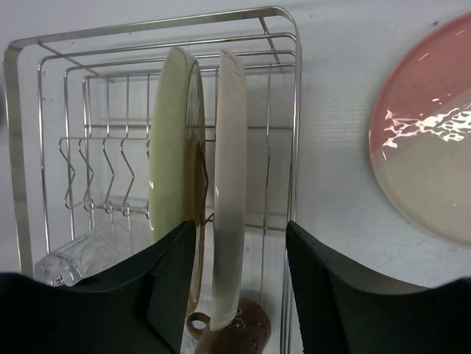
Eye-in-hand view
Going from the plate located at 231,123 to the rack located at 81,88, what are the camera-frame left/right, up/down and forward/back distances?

Left 223 millimeters, then up 105 millimeters, then forward 268 millimeters

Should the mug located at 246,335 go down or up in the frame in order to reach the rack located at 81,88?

Up

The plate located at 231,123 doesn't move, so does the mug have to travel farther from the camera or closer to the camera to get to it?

Closer

